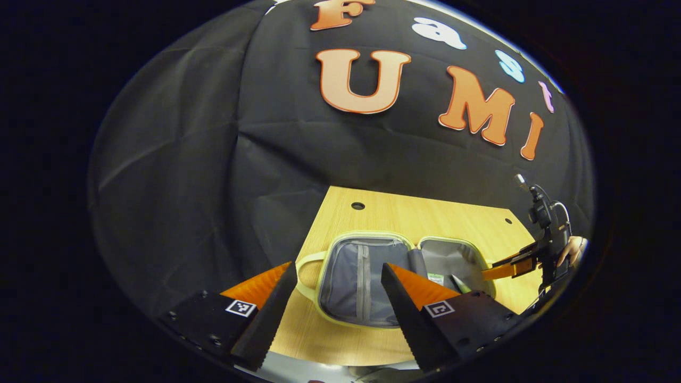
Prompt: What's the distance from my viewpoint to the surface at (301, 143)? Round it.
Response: The depth is 0.66 meters.

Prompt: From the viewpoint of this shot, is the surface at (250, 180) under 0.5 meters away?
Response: no

